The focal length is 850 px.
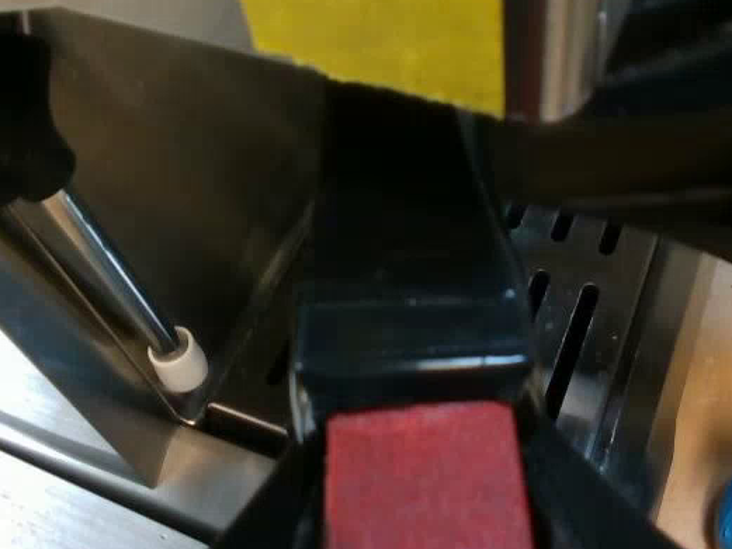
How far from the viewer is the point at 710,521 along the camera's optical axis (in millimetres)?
273

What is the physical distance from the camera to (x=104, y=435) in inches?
8.82

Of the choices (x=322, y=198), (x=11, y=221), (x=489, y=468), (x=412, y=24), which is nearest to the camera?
(x=412, y=24)

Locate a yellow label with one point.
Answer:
[368, 2]

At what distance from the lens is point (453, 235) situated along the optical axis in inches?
3.88

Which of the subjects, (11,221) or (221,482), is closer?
(11,221)

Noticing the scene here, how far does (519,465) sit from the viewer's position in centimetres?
8.2

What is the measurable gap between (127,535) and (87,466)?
26 mm

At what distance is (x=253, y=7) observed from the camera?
65 millimetres

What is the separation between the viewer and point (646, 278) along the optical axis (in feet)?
0.86

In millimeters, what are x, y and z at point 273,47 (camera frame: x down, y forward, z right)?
(-18, 67, -7)

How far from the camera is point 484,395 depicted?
0.09 m

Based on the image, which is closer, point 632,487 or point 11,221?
point 11,221

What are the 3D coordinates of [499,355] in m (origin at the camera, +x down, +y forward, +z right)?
(0.008, 0.086, 0.014)

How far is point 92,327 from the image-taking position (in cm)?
20.4

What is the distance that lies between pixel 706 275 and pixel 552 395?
0.241 feet

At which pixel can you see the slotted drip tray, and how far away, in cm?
(593,316), 25.8 cm

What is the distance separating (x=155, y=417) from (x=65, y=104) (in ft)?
0.32

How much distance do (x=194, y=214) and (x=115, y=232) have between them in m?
0.03
